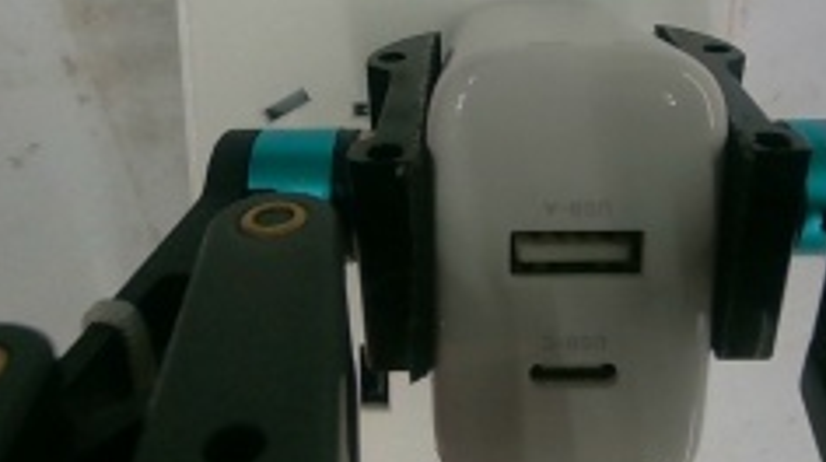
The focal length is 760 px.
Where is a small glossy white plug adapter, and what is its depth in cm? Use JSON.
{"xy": [575, 110], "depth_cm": 8.3}
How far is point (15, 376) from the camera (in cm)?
5.6
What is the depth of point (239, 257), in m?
0.070
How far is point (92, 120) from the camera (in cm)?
14.8
